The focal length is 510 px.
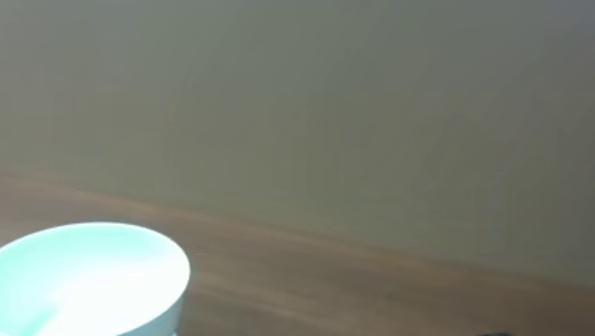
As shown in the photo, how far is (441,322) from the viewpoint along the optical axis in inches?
20.84

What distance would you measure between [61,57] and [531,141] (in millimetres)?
617

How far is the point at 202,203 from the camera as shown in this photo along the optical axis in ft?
2.34

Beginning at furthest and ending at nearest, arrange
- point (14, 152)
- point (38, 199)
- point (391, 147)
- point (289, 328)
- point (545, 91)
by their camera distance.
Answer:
point (14, 152) > point (38, 199) > point (391, 147) > point (545, 91) > point (289, 328)

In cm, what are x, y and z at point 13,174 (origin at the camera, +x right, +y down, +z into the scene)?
(-47.2, 1.0, 79.2)

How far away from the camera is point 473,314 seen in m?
0.55

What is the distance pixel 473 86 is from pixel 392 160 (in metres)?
0.12

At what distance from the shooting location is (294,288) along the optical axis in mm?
565

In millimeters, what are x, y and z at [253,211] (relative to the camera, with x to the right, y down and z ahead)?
(-62, 60, 696)

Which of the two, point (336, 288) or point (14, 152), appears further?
point (14, 152)

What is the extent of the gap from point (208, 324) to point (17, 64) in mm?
510

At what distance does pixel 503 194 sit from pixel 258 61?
32.5 cm

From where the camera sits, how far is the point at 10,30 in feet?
2.31

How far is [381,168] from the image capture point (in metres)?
0.63

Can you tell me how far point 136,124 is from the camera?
0.70m

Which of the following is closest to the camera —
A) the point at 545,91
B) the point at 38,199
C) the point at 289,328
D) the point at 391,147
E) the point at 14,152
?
the point at 289,328

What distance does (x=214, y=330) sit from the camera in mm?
484

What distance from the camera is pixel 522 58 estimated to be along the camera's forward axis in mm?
553

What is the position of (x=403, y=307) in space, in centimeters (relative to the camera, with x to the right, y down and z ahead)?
(11.0, 14.7, 54.9)

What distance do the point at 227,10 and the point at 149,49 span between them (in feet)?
0.41

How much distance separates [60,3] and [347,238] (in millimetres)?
506

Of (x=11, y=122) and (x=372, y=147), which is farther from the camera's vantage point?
(x=11, y=122)

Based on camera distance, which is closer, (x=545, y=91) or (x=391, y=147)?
(x=545, y=91)
